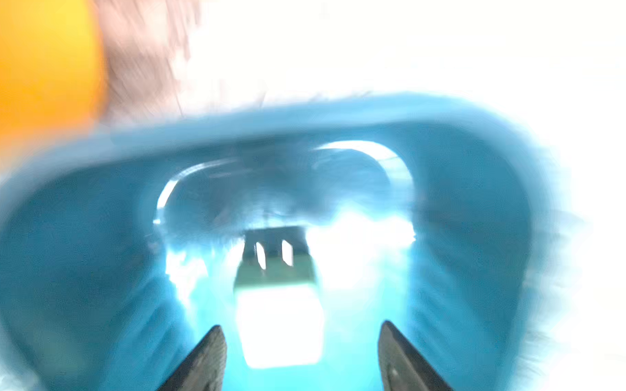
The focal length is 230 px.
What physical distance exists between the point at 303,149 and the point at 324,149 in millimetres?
10

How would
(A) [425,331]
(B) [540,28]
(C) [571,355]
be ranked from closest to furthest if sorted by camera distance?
(B) [540,28] < (A) [425,331] < (C) [571,355]

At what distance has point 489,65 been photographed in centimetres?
11.5

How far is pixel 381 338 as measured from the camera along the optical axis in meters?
0.09

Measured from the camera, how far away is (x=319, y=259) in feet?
0.45

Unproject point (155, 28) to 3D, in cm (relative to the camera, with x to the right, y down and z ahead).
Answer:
(-6.4, -6.4, 9.2)

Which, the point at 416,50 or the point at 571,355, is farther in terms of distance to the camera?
the point at 571,355

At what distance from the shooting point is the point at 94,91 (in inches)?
3.68

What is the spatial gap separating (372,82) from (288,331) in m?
0.13

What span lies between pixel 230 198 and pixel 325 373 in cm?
14.3

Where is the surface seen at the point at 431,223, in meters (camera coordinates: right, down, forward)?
(0.070, 0.016, 0.139)

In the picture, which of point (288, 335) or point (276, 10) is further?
point (288, 335)

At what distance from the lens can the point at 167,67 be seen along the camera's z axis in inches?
3.81

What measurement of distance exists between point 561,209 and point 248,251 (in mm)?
193

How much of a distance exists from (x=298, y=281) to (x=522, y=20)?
6.14 inches

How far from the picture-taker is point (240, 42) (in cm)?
9.8

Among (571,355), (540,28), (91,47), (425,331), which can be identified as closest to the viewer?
(91,47)

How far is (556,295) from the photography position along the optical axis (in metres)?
0.17

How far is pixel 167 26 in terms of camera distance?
9.2cm

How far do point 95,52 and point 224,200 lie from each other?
7.6 centimetres

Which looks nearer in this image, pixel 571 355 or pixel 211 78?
pixel 211 78

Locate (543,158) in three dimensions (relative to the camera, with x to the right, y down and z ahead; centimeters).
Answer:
(12.9, -1.9, 13.6)

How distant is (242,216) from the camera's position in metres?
0.12
